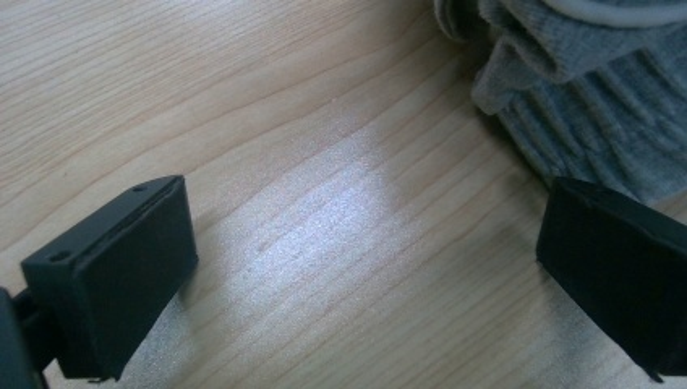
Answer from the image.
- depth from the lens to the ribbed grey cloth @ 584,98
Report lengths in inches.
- 3.3 in.
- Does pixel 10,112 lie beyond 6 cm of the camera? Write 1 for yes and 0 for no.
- 1
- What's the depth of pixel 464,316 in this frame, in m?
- 0.093 m.
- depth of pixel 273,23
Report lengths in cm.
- 13.0 cm.
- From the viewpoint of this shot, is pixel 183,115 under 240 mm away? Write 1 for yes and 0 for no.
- 1
